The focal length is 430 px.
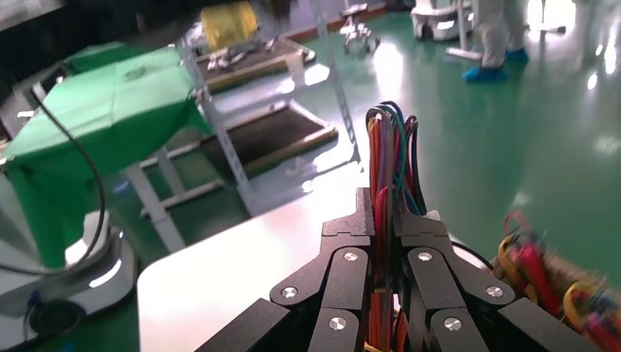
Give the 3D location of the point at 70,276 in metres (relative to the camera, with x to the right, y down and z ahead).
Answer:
(-0.974, 0.413, 1.814)

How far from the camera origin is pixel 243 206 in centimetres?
236.6

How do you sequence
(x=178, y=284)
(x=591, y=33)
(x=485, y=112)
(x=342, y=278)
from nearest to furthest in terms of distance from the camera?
(x=342, y=278) < (x=178, y=284) < (x=485, y=112) < (x=591, y=33)

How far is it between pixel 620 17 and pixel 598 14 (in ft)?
0.791

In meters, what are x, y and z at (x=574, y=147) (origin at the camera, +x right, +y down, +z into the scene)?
(1.342, -0.146, 2.038)

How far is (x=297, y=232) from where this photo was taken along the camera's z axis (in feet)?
3.055

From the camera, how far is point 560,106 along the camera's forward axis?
7.949 feet

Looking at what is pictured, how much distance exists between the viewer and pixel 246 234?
3.237 feet

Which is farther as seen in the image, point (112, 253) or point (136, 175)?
point (112, 253)

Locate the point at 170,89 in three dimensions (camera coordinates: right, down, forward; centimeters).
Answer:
(-46.3, -28.8, 148.3)

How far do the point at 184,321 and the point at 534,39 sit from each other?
373.6 cm

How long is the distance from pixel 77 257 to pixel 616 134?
8.452 feet

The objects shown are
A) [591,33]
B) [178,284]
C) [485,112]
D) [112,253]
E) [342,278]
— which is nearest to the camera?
[342,278]

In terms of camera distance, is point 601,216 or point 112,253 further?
point 112,253

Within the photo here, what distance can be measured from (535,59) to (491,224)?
2.023 m

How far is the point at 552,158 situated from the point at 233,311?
1847 mm

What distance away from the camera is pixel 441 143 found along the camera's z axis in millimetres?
2446

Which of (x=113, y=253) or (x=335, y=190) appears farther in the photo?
(x=113, y=253)

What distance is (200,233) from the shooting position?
2270mm

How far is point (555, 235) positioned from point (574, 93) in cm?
137.8

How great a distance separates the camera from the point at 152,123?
1.360 meters

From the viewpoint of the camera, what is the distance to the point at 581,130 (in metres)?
2.159

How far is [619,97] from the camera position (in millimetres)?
2332
